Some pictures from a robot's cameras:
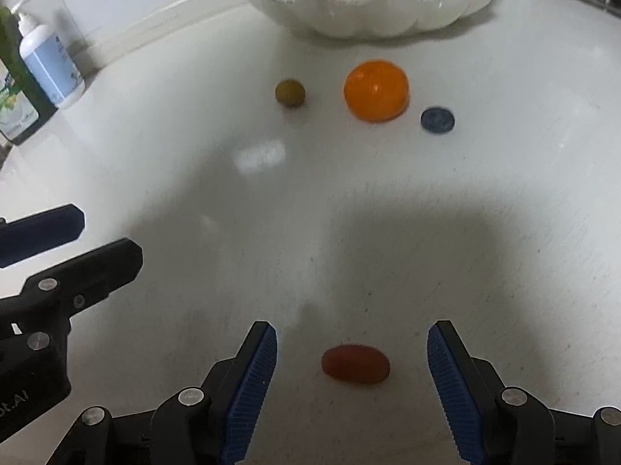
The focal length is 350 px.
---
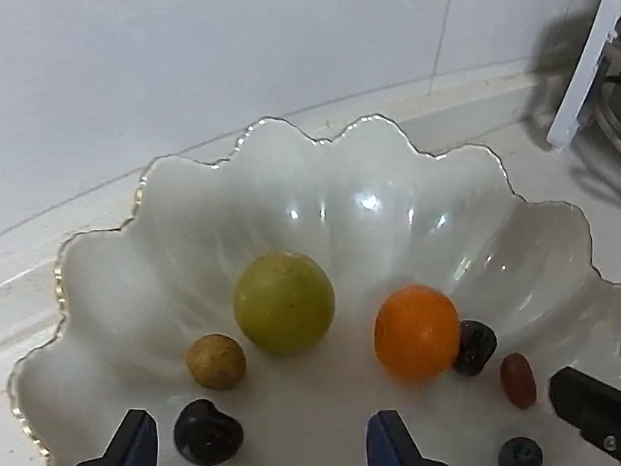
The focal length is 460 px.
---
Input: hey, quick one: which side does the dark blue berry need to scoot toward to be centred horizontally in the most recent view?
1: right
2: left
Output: 1
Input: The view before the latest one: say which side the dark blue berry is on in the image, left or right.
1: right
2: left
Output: 1
